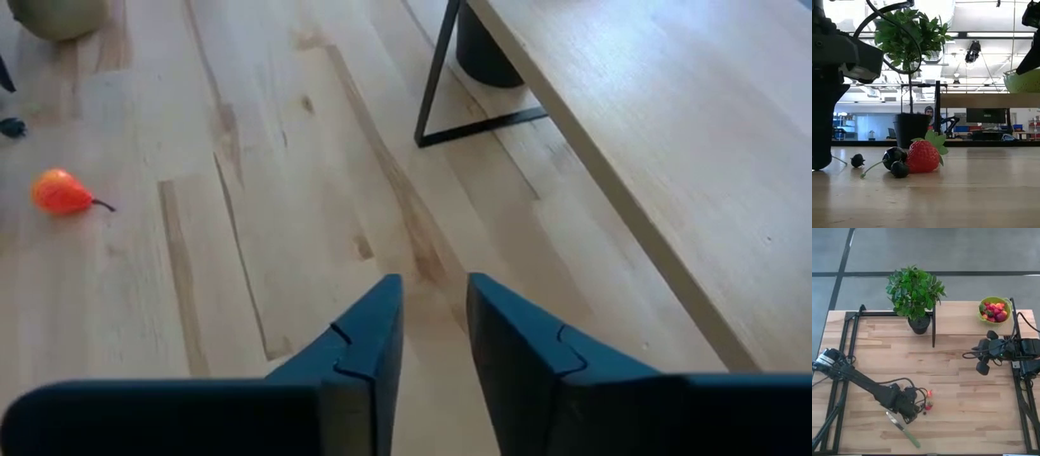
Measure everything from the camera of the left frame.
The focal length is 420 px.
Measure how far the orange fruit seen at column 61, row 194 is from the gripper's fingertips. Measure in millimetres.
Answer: 289 mm
